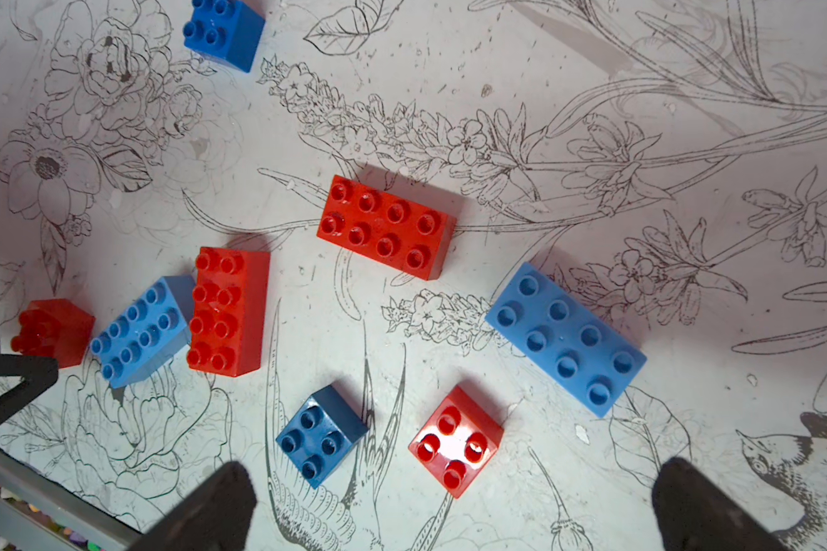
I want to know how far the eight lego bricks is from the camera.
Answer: 20.8cm
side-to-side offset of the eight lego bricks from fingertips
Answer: 6.6cm to the left
